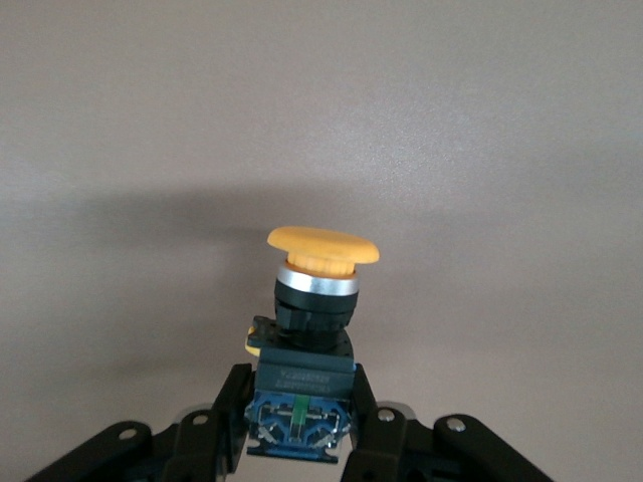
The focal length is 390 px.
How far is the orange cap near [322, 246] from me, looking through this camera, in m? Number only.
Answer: 0.138
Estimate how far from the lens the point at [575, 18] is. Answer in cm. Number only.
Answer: 20.9
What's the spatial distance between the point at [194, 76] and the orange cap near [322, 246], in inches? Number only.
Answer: 5.3
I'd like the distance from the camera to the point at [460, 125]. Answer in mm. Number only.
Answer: 216
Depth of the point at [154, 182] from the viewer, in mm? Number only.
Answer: 217
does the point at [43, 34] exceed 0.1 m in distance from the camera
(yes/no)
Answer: yes
